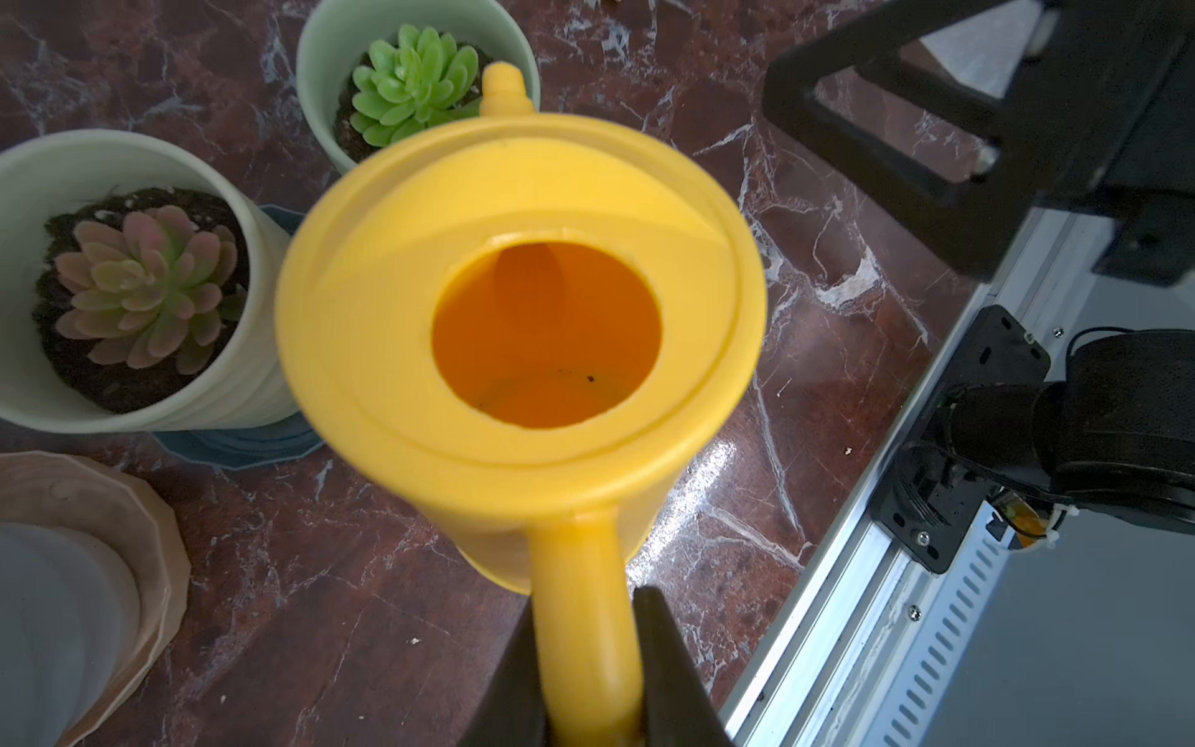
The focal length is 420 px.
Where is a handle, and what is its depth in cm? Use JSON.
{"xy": [587, 642], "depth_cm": 5.5}
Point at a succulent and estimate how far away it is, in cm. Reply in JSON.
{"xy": [417, 81], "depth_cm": 18.7}
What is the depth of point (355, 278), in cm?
7.1
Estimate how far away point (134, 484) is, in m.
0.215
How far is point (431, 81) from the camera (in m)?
0.190
